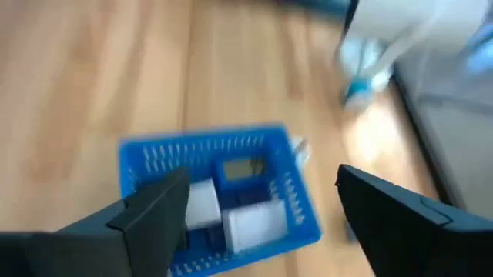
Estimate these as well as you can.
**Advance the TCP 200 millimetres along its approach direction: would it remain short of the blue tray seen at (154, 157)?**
No.

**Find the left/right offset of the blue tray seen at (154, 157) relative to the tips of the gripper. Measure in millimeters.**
Approximately 90 millimetres to the left.

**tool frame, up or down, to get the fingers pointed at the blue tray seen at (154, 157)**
You'd move down.

